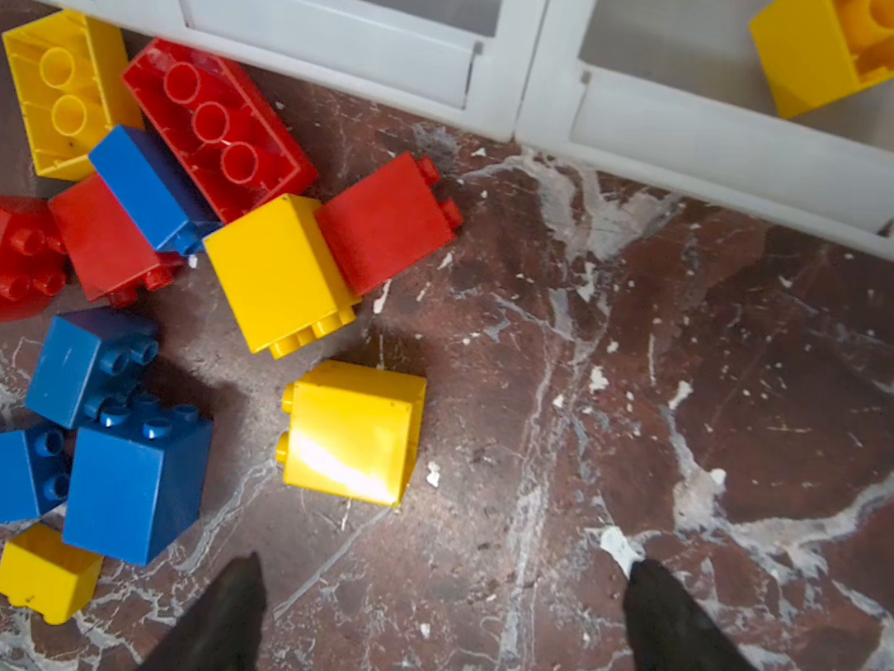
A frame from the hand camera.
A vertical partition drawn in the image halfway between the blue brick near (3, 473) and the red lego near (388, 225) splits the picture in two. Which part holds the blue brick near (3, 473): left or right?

left

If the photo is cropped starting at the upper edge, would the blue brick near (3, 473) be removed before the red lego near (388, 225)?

no

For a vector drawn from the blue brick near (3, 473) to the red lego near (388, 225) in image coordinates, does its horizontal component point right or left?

right

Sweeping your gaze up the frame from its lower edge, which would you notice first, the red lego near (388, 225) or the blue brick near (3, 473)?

the blue brick

